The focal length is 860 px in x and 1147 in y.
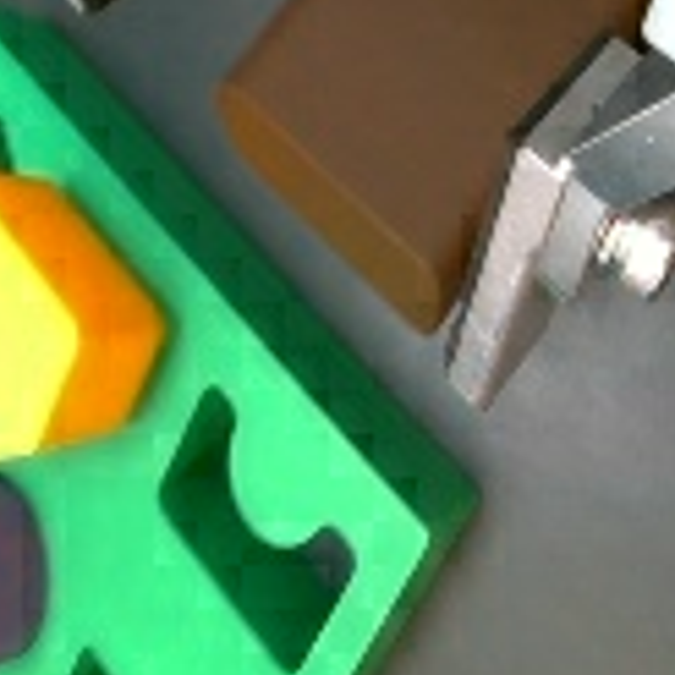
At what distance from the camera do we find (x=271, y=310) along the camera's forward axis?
0.916 ft

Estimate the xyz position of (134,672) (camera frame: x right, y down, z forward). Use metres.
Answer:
(-0.067, 0.084, 0.281)

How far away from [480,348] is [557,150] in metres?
0.03

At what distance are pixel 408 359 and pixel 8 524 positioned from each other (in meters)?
0.14

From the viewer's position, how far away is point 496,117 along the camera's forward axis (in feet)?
0.59

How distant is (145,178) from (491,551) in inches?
5.80

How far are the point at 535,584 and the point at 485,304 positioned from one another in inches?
6.49

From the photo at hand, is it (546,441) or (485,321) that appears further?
(546,441)

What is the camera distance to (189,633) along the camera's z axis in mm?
272

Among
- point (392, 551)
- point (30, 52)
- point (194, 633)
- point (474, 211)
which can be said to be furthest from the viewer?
point (30, 52)

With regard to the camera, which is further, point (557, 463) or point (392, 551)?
point (557, 463)

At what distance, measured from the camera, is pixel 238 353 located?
259mm

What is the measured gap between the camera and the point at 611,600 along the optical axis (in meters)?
0.27

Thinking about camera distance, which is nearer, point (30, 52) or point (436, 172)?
point (436, 172)

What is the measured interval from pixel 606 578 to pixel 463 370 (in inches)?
5.97

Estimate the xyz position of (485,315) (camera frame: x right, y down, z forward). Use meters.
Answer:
(0.021, -0.002, 0.129)

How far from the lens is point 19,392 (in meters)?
0.23

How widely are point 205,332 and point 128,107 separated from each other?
0.348ft

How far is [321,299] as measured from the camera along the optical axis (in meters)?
0.30

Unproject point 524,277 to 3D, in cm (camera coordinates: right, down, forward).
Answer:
(2.5, -0.6, 12.2)

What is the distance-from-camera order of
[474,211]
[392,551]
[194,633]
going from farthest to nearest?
[194,633], [392,551], [474,211]

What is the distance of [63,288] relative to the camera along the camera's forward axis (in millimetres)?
230

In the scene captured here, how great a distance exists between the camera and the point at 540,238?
0.380ft
